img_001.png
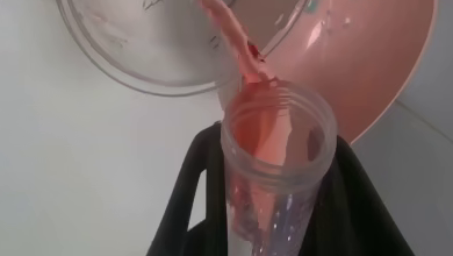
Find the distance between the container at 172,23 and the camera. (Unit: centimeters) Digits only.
23.0

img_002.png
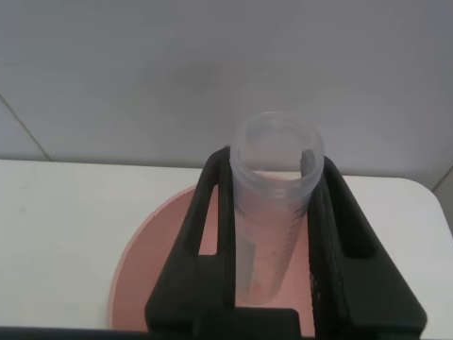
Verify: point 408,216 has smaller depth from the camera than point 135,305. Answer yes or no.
No

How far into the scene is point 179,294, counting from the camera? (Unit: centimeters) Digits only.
7.1

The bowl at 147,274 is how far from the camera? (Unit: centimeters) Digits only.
18.7

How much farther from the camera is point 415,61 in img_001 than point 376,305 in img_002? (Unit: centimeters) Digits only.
19.8

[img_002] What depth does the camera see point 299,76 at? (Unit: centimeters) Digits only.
21.8

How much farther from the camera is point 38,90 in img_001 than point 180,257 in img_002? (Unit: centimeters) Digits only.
12.9

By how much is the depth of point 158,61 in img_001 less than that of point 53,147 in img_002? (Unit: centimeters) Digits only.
7.0

